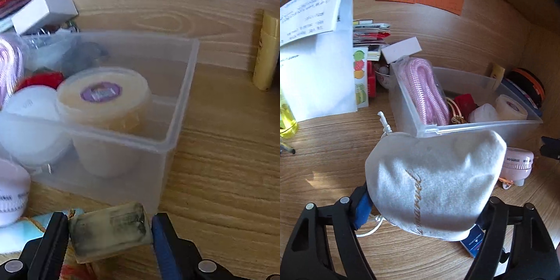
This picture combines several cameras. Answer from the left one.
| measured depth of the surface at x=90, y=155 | 14 cm |
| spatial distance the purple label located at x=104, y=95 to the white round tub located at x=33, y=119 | 5 cm |
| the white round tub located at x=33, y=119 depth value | 14 cm |
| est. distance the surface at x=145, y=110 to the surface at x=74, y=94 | 5 cm |
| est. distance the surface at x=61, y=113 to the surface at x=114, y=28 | 26 cm |
